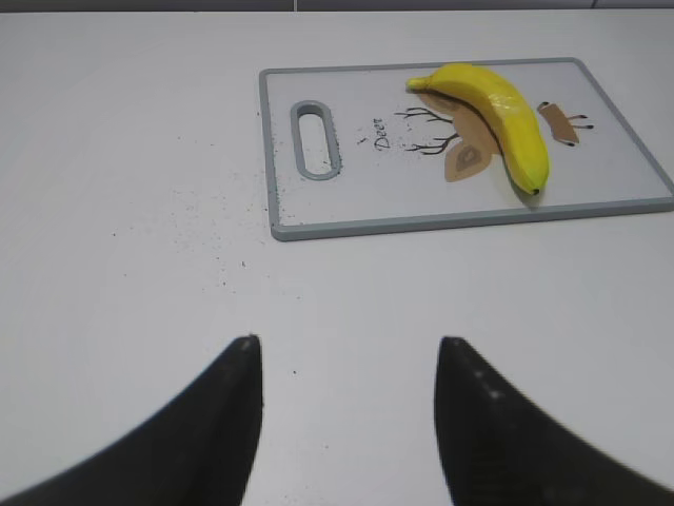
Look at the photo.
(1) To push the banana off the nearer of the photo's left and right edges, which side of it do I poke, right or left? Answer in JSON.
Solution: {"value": "left"}
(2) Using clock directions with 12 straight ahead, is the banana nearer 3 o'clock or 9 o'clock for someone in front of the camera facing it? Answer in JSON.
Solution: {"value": "9 o'clock"}
